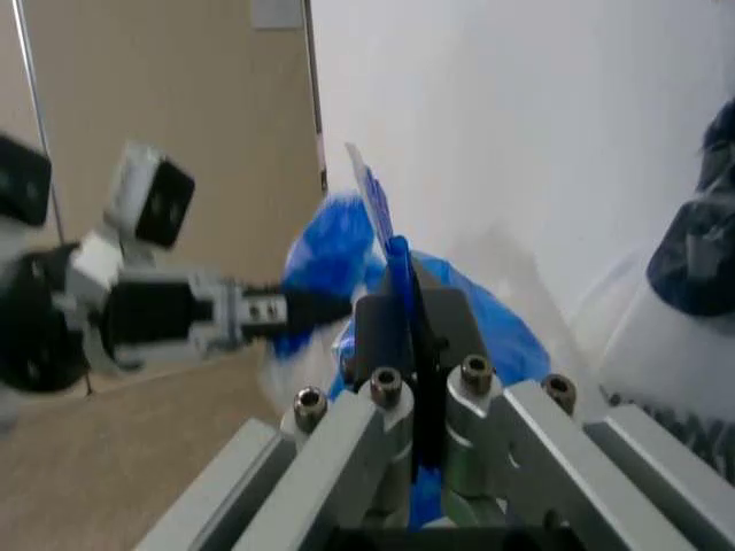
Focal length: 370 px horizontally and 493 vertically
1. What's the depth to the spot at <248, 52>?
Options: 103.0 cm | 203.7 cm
203.7 cm
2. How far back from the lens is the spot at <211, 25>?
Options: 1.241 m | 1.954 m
1.954 m
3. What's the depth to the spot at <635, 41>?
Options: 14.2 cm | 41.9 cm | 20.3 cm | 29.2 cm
29.2 cm
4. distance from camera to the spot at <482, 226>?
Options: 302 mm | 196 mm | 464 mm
464 mm
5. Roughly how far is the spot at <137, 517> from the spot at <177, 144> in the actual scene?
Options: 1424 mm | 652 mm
1424 mm
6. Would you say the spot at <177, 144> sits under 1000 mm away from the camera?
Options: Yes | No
No
